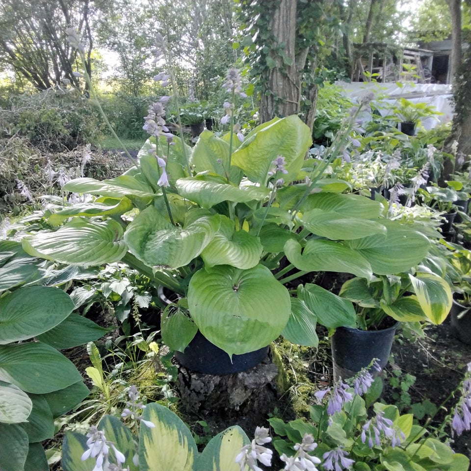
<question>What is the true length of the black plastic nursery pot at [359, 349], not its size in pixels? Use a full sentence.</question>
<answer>The real-world length of the black plastic nursery pot at [359, 349] comes to approximately 0.26m.</answer>
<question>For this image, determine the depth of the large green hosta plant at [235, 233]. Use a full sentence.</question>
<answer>In this image, the depth of the large green hosta plant at [235, 233] is roughly 1.31m.</answer>
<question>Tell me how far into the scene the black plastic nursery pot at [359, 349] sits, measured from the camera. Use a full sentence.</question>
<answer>From the lens, the black plastic nursery pot at [359, 349] is about 1.59m away.</answer>
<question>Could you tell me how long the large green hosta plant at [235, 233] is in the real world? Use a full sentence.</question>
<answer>End to end, the large green hosta plant at [235, 233] spans about 1.12m.</answer>
